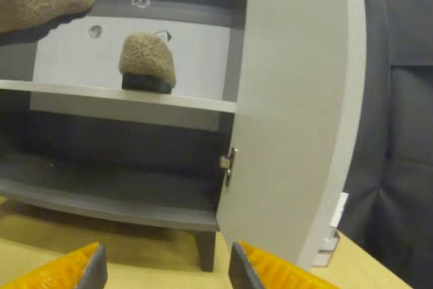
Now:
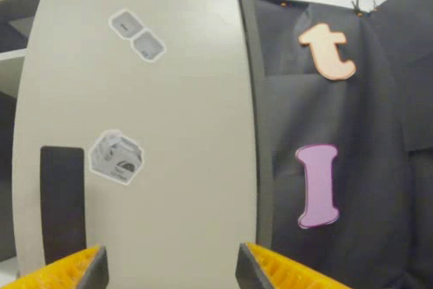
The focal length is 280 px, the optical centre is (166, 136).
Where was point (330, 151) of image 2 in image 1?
hidden
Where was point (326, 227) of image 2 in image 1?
hidden
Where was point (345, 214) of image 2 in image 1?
hidden
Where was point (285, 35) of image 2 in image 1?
out of view
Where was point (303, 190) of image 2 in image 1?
hidden
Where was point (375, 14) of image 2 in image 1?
out of view
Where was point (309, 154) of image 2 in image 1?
hidden
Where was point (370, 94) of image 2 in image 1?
hidden
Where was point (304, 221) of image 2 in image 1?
hidden
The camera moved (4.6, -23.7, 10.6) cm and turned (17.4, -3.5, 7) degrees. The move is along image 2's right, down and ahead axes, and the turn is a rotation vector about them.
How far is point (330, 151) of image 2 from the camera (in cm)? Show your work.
Match in image 1: hidden, so can't triangulate
Depth by eye ≈ 79.4 cm
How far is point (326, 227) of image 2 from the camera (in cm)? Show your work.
Match in image 1: hidden, so can't triangulate
Depth by eye ≈ 75.6 cm
